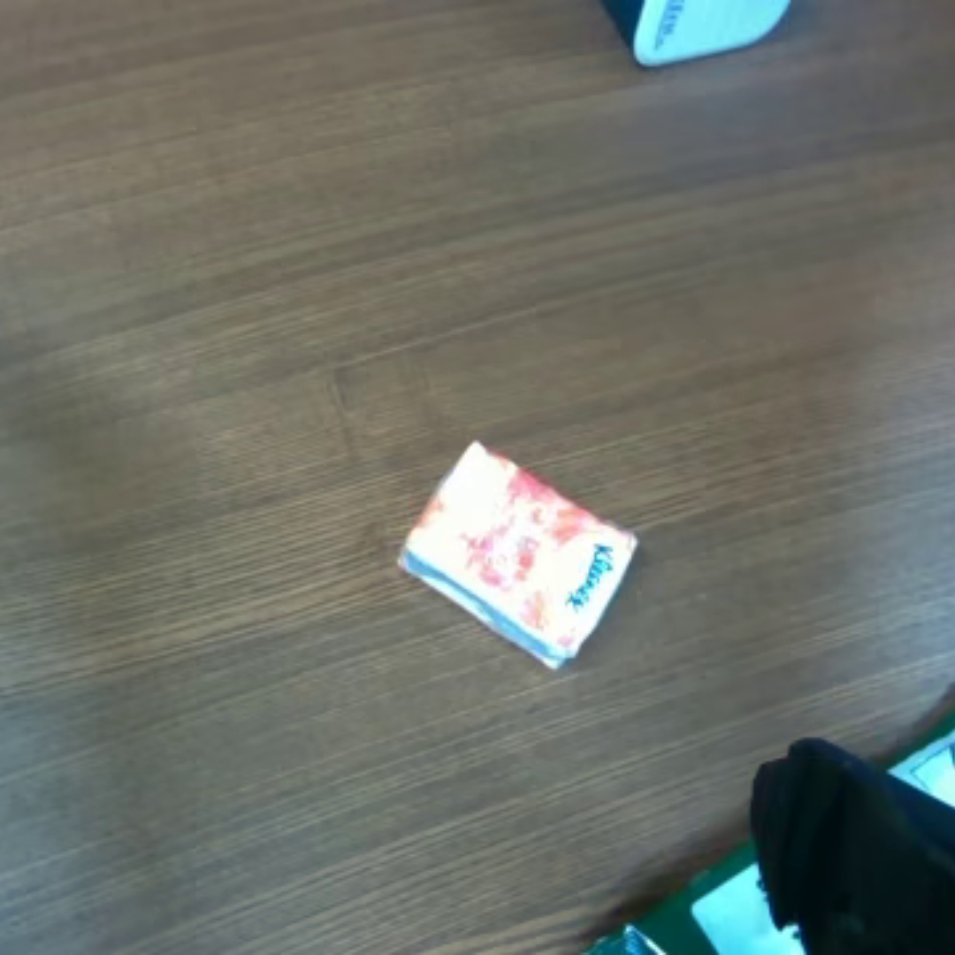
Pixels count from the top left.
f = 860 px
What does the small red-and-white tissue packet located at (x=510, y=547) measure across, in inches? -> 2.9 in
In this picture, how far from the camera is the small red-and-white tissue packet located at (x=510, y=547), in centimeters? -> 31.6 cm
